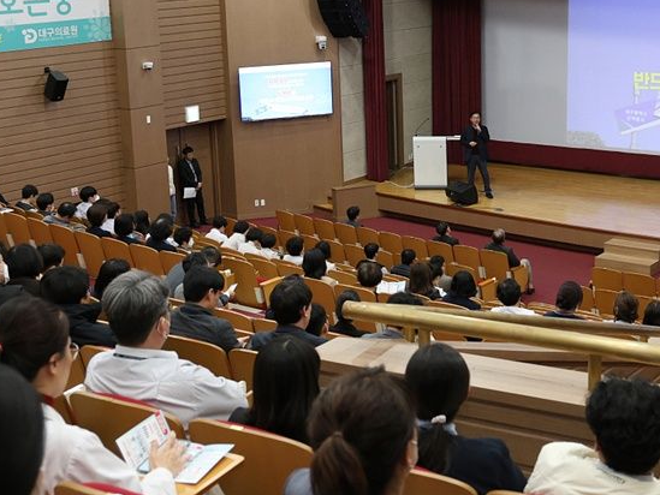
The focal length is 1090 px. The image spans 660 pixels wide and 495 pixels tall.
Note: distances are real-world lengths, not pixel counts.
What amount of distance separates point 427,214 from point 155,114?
374 cm

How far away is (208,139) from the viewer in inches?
560

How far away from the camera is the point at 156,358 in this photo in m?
3.46

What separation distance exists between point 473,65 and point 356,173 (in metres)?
2.46

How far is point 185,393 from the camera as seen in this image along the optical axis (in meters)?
3.44

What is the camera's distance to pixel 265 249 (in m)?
9.74

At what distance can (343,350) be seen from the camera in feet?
12.7

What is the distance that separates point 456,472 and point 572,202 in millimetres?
11290

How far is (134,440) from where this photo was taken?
2.83m

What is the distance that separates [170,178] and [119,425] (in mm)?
10664

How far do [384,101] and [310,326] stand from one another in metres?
10.8

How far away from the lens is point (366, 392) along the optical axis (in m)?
1.98

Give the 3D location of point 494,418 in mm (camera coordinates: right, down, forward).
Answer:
(536, 554, 3531)

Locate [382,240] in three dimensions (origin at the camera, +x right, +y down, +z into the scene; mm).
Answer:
(561, -72, 11430)

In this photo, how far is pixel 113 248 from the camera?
8.08 metres

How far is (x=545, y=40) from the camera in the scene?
590 inches

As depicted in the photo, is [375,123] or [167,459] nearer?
[167,459]

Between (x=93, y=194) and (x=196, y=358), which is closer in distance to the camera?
(x=196, y=358)

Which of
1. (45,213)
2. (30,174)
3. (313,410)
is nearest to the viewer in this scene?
(313,410)

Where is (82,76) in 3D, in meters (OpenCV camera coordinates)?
(-2.81, -1.95, 12.47)

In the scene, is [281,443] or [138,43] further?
[138,43]

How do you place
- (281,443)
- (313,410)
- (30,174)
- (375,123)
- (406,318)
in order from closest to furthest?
1. (313,410)
2. (281,443)
3. (406,318)
4. (30,174)
5. (375,123)

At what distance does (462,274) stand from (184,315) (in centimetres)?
315
